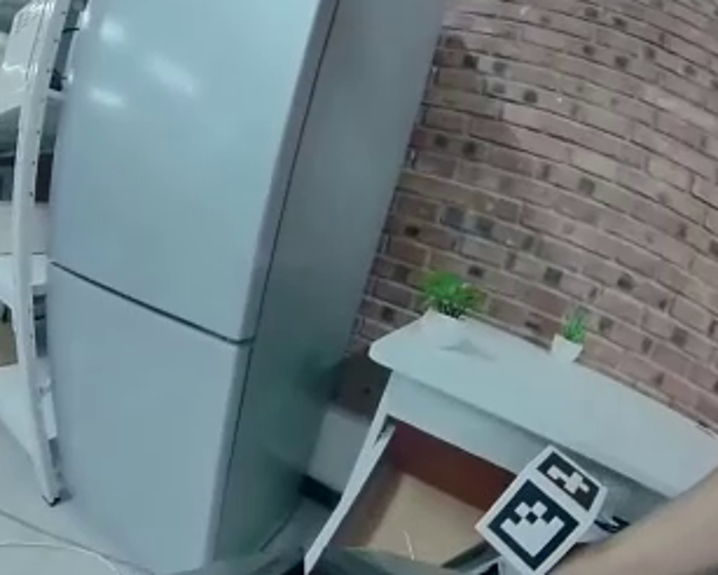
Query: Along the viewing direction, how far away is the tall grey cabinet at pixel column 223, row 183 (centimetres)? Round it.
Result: 40 centimetres
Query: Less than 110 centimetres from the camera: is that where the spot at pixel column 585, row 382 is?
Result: yes
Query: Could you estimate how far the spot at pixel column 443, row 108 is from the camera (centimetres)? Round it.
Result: 90 centimetres
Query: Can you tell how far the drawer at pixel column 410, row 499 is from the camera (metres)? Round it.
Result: 0.47 metres
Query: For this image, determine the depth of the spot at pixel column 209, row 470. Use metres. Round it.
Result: 0.47 metres
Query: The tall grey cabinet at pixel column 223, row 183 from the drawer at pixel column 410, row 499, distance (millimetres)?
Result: 504 millimetres
